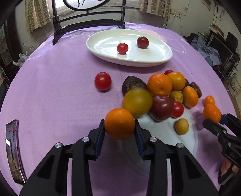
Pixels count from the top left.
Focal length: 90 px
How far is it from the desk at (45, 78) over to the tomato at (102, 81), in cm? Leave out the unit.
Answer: 16.5
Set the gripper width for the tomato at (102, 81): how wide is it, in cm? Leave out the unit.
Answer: 3.0
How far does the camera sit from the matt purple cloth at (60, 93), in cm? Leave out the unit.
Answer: 15.8
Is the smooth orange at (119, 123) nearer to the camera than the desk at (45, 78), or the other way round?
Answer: smooth orange
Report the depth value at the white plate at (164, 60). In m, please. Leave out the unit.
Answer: 0.175
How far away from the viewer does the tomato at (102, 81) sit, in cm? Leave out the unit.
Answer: 15.0
